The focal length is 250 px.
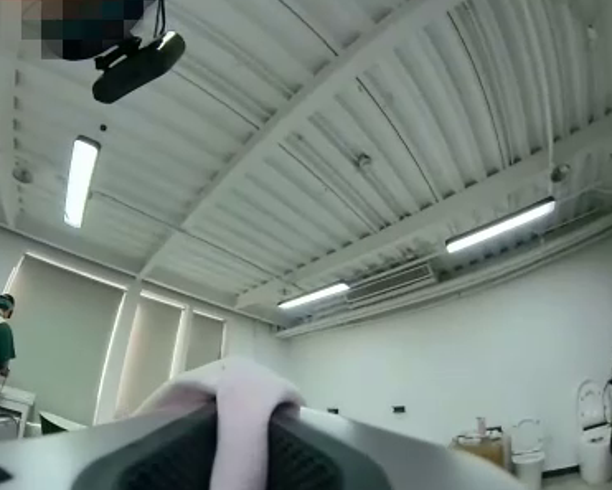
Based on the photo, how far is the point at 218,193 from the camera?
6.620ft

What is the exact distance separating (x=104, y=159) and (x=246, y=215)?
4.905 ft

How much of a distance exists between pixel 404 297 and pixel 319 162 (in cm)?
244.4

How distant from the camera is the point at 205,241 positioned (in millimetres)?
2638

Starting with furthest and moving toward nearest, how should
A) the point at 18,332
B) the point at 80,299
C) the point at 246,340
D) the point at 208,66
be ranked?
the point at 246,340 → the point at 80,299 → the point at 18,332 → the point at 208,66

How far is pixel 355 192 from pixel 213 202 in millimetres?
1331

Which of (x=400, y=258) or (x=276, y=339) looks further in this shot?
(x=276, y=339)

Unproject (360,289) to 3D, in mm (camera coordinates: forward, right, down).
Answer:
(3743, 821, 647)

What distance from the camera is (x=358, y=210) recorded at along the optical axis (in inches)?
104.28

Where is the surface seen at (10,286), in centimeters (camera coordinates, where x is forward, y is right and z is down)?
(174.2, -369.6, 39.7)

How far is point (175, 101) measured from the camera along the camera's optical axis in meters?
1.505

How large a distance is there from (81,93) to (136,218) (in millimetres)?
1490

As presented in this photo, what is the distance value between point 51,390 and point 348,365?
459.3 cm

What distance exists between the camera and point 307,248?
3.180 m

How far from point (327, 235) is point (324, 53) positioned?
1.897m

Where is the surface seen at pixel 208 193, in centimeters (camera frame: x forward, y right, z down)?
(202.0, -81.3, -45.8)

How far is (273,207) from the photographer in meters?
2.535

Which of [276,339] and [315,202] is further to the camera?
[276,339]

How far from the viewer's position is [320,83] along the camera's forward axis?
1.430m

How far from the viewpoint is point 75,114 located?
131.9 cm

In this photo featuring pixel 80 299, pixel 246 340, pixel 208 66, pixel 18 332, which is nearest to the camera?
pixel 208 66

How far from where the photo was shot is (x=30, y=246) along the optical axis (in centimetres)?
209.3

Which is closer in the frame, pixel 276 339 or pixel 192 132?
pixel 192 132
